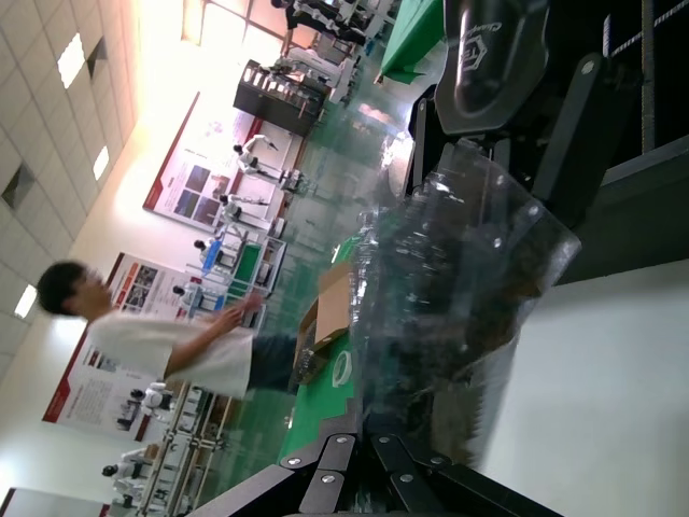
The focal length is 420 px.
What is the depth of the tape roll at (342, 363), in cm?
108.7
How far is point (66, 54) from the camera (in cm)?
494.2
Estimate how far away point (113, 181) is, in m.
7.31
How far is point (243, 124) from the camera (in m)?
8.33
